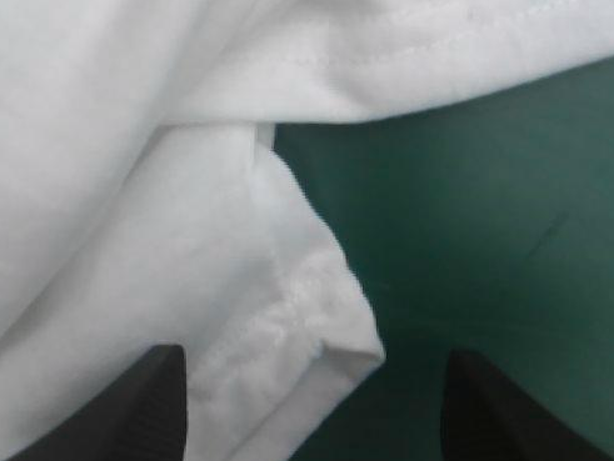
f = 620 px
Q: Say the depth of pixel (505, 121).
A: 127 millimetres
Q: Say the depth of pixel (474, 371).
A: 107 millimetres
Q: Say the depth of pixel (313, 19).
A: 122 millimetres
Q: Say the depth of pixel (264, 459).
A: 139 millimetres
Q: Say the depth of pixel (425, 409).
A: 139 millimetres
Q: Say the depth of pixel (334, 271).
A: 131 millimetres
